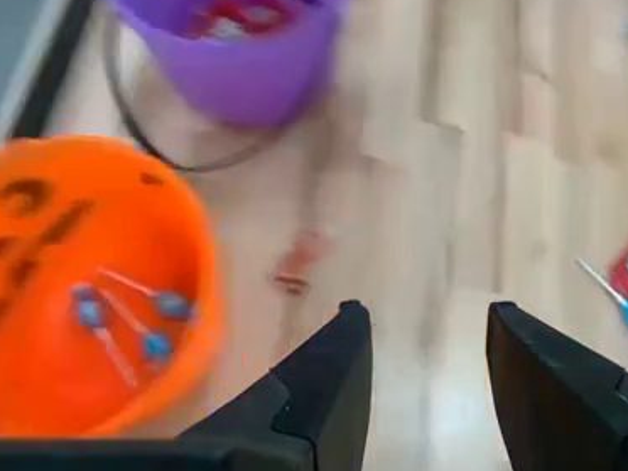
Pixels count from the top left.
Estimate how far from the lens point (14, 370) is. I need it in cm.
Roughly 39.4 cm.
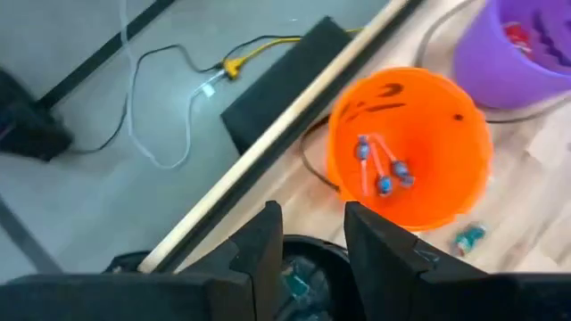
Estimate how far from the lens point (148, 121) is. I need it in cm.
Roughly 132.9 cm.
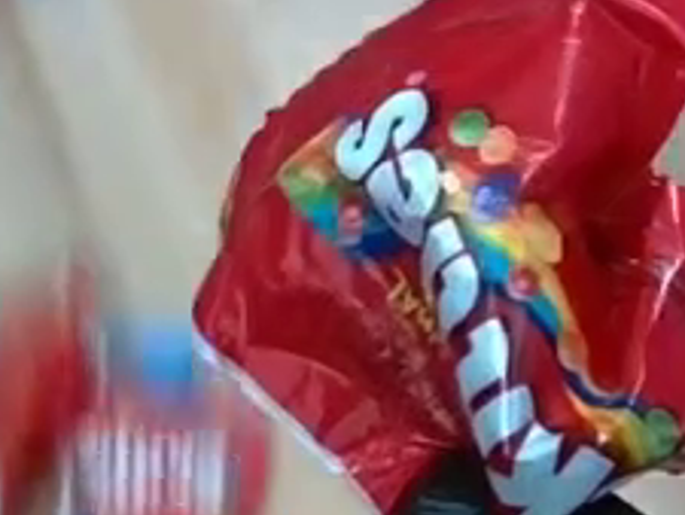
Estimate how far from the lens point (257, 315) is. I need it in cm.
Roughly 11.4 cm.
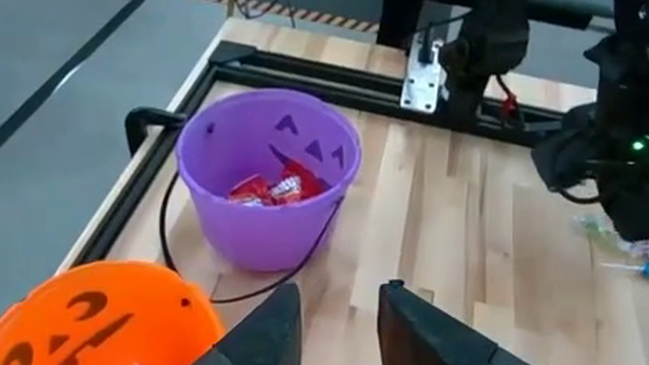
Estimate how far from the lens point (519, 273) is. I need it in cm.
Roughly 57.6 cm.
